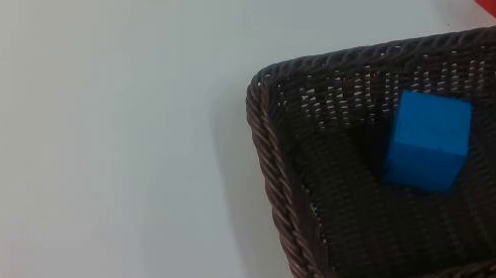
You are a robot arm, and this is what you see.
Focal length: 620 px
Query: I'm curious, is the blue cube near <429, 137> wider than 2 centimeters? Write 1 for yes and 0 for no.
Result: 1
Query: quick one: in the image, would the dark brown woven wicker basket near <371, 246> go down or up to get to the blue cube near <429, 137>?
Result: Up.
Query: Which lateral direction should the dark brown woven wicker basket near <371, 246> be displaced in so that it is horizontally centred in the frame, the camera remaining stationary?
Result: Left.
